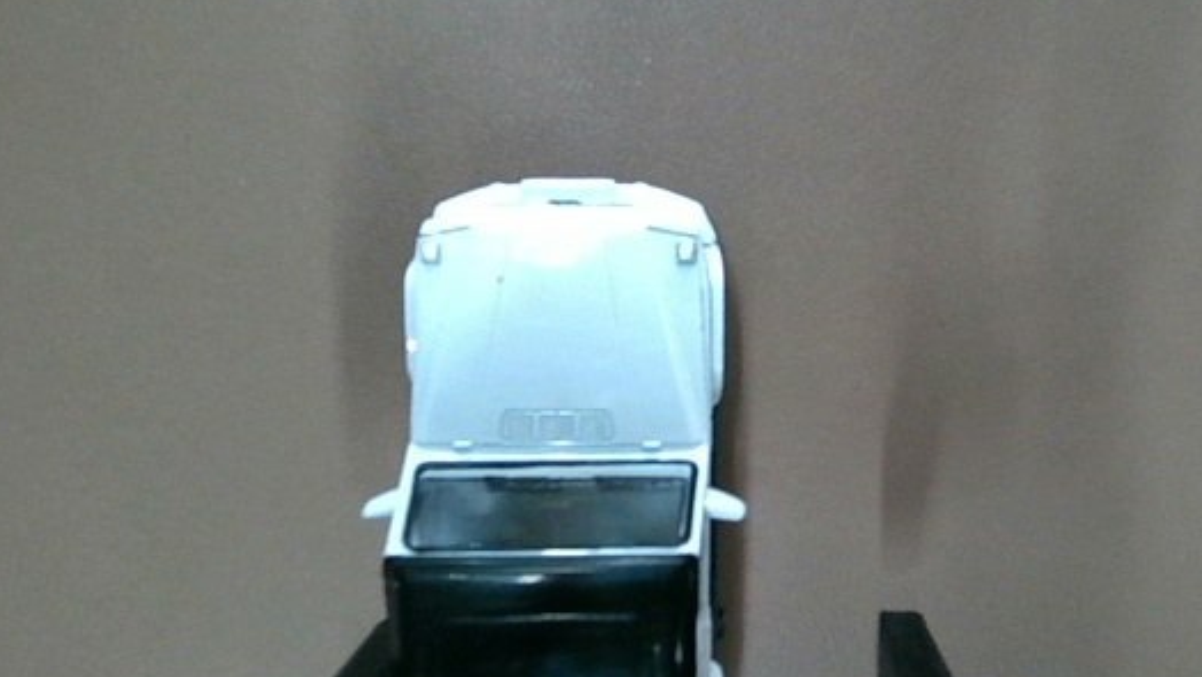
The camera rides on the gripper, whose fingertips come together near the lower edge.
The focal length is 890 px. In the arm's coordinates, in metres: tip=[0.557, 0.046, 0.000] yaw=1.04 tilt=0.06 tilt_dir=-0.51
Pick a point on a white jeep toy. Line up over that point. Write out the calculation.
White jeep toy: at (567, 506)
Going straight down, the gripper lands at: (657, 644)
Offset right in the picture ≈ -0.010 m
Offset up in the picture ≈ 0.038 m
Picture right, in the arm's axes = (cos(yaw), sin(yaw)) = (cos(1.04), sin(1.04)) = (0.506, 0.862)
Picture up, in the arm's axes = (-sin(yaw), cos(yaw)) = (-0.862, 0.506)
Move = offset right · picture right + offset up · picture up = -0.010 · (0.506, 0.862) + 0.038 · (-0.862, 0.506) = (-0.038, 0.011) m
New position = tip + move = (0.557, 0.046) + (-0.038, 0.011) = (0.519, 0.057) m
Distance to move = √((-0.038)² + 0.011²) = 0.040 m
Lined up before the move (within 0.02 m)? 0.040 ≥ 0.02, so no
